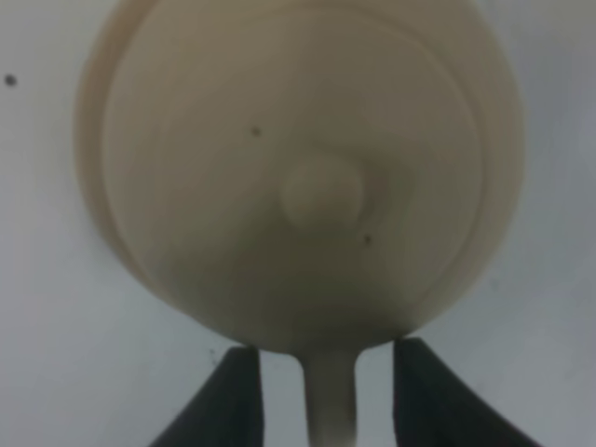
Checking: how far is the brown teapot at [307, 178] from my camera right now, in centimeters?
Approximately 13.2 cm

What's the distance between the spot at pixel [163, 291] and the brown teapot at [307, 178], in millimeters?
Approximately 58 mm

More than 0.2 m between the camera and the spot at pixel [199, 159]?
No

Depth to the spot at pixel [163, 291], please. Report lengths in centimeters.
Approximately 16.1 cm

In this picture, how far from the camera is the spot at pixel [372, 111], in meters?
Approximately 0.137 m

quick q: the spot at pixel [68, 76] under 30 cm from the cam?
Yes

